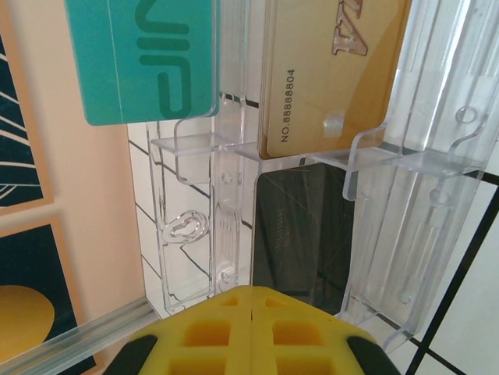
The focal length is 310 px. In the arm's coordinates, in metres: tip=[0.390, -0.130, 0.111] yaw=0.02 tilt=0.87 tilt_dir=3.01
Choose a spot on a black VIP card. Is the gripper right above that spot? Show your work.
Black VIP card: at (302, 212)
Spot straight below the gripper: (402, 213)
Offset right in the image ≈ -0.014 m
Offset up in the image ≈ 0.013 m
Image right, in the arm's axes = (cos(yaw), sin(yaw)) = (cos(0.02), sin(0.02)) = (1.000, 0.020)
Image up, in the arm's axes = (-sin(yaw), cos(yaw)) = (-0.020, 1.000)
Move = offset right · image right + offset up · image up = -0.014 · (1.000, 0.020) + 0.013 · (-0.020, 1.000) = (-0.014, 0.013) m
Goal = tip + move = (0.390, -0.130) + (-0.014, 0.013) = (0.376, -0.117) m
Distance to move = √((-0.014)² + 0.013²) = 0.019 m
Lined up (within 0.02 m)? 0.019 < 0.02, so yes
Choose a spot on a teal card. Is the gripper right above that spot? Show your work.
Teal card: at (146, 54)
Spot straight below the gripper: (402, 213)
Offset right in the image ≈ -0.063 m
Offset up in the image ≈ 0.072 m
Image right, in the arm's axes = (cos(yaw), sin(yaw)) = (cos(0.02), sin(0.02)) = (1.000, 0.020)
Image up, in the arm's axes = (-sin(yaw), cos(yaw)) = (-0.020, 1.000)
Move = offset right · image right + offset up · image up = -0.063 · (1.000, 0.020) + 0.072 · (-0.020, 1.000) = (-0.064, 0.071) m
Goal = tip + move = (0.390, -0.130) + (-0.064, 0.071) = (0.326, -0.059) m
Distance to move = √((-0.064)² + 0.071²) = 0.096 m
Lined up (within 0.02 m)? 0.096 ≥ 0.02, so no
